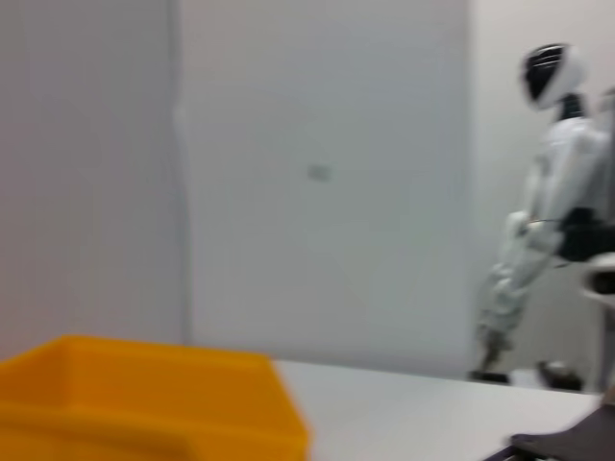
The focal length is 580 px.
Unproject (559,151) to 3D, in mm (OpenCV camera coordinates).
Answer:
(780, -249, 1785)

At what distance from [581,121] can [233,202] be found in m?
1.375

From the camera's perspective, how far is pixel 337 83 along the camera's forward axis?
0.769 meters

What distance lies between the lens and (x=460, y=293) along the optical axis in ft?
2.507

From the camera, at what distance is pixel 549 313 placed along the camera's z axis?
7.642ft

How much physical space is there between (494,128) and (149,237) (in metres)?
2.002

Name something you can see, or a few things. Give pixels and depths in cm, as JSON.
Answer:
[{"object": "yellow bin", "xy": [145, 398], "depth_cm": 47.9}]

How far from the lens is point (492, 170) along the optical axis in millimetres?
2464

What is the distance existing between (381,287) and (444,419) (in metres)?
0.210

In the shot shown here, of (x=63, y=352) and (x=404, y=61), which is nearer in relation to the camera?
(x=63, y=352)

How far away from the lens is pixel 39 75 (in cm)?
56.3

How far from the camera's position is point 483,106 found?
2446mm

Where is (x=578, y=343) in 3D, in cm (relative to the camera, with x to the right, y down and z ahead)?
(107.8, 43.0, 230.6)

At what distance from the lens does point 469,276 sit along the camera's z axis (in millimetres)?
761

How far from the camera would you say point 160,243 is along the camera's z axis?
2.606ft

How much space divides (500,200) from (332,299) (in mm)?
1854

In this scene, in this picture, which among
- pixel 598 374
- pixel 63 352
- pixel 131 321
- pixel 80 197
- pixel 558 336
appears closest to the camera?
pixel 63 352

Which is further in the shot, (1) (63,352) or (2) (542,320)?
(2) (542,320)
